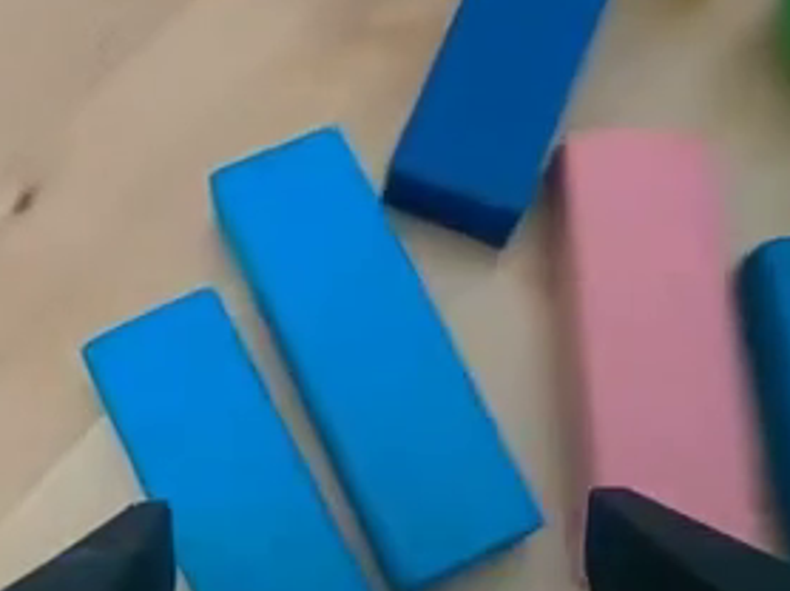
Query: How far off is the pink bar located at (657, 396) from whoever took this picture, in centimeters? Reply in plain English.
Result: From where the picture was taken, the pink bar located at (657, 396) is about 14 centimeters away.
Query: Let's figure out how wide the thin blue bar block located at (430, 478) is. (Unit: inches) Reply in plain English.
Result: Width-wise, the thin blue bar block located at (430, 478) comes in at 1 inch.
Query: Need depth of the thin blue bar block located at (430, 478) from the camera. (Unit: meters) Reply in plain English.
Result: The thin blue bar block located at (430, 478) lies at roughly 0.14 meters from the camera.
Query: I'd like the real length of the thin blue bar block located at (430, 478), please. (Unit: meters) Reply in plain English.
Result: Based on the photo, the length of the thin blue bar block located at (430, 478) is estimated at 0.07 meters.
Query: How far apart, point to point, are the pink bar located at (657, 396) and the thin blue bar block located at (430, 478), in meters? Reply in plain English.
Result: The vector from the pink bar located at (657, 396) to the thin blue bar block located at (430, 478) has a length of 0.04 meters.
